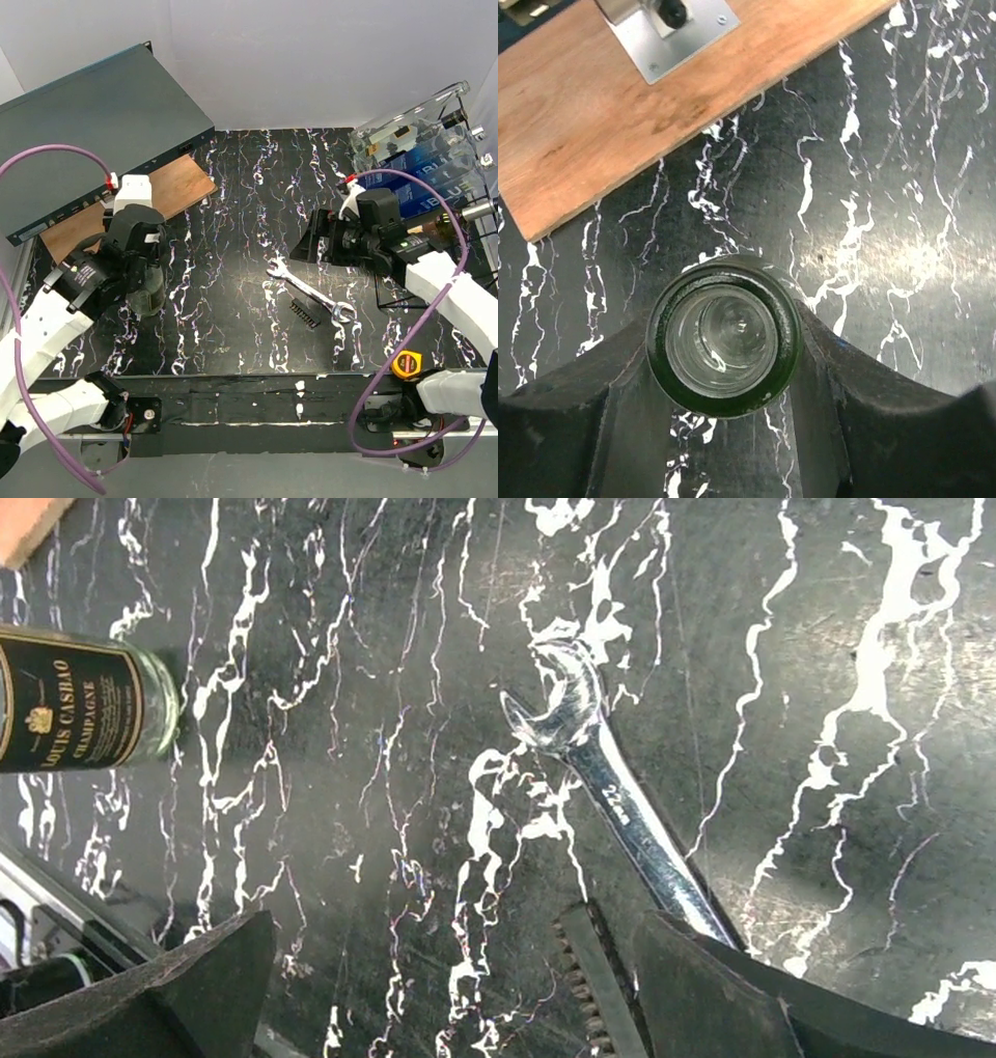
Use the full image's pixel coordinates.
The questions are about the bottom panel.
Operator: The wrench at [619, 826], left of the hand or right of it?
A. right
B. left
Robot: A
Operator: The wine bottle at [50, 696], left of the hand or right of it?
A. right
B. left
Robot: B
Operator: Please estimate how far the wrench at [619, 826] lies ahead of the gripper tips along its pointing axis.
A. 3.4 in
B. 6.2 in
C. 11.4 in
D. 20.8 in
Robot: A
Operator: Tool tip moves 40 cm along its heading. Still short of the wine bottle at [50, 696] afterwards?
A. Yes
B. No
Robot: B
